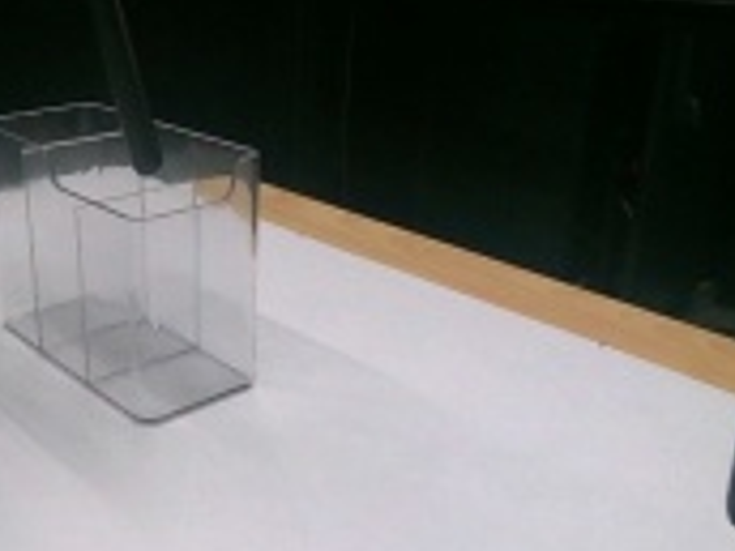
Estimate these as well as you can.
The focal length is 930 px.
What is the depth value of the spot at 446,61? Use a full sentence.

Measured from the camera, the spot at 446,61 is 160.9 cm away.

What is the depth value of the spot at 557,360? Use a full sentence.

Measured from the camera, the spot at 557,360 is 44.0 cm away.

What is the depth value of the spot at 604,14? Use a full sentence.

Measured from the camera, the spot at 604,14 is 128.5 cm away.

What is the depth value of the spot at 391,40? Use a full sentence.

Measured from the camera, the spot at 391,40 is 160.9 cm away.

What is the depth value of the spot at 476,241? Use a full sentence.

Measured from the camera, the spot at 476,241 is 170.7 cm away.

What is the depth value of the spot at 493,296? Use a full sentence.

Measured from the camera, the spot at 493,296 is 55.1 cm away.

